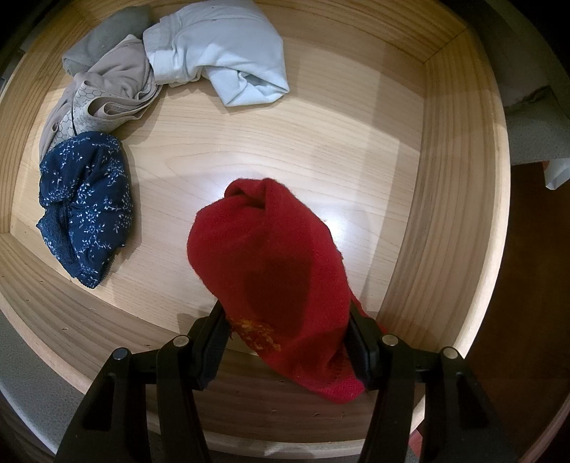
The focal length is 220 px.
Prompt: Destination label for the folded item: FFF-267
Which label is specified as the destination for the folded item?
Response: Label FFF-267

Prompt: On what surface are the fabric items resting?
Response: The fabric items are resting on the light wooden bottom of a drawer-like container.

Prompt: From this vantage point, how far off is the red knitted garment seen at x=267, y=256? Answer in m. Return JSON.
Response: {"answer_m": 0.084}

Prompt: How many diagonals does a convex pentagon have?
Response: A convex pentagon has five diagonals.

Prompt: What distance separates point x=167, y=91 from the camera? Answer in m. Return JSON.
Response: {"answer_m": 0.106}

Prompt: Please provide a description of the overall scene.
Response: A black two-fingered gripper reaches over a wooden container, close to a bundled red cloth item. Several other folded fabric items, including a navy patterned one and some in grey and pale blue, lie toward the upper left. Much of the wooden base remains uncovered.

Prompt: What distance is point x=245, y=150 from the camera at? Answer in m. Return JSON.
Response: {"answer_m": 0.118}

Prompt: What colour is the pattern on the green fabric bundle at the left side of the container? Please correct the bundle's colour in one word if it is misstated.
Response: Navy

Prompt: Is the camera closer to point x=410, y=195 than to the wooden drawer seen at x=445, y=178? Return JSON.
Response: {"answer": false}

